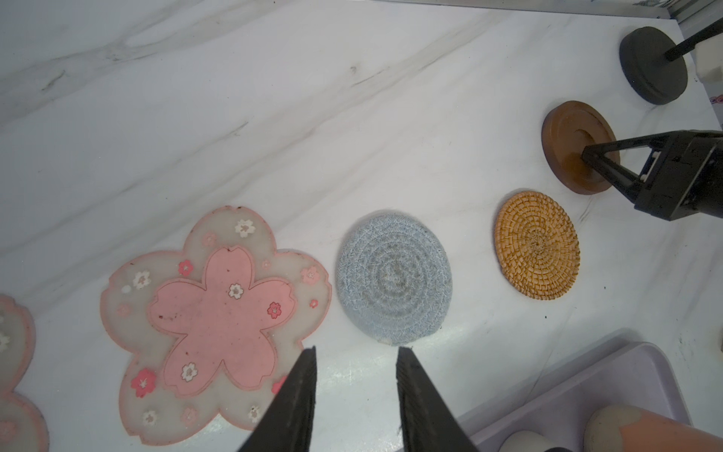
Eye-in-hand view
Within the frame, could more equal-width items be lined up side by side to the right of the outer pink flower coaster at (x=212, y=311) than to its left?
yes
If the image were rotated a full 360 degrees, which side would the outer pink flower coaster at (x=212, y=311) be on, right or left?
left
